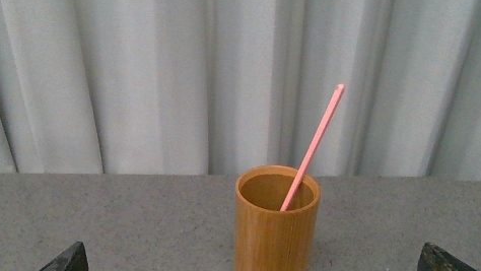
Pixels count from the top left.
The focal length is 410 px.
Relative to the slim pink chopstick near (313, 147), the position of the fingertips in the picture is lower.
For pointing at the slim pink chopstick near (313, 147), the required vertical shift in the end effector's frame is down.
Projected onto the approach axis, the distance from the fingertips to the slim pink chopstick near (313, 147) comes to 28.5cm.
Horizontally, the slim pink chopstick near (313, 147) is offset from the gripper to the right.
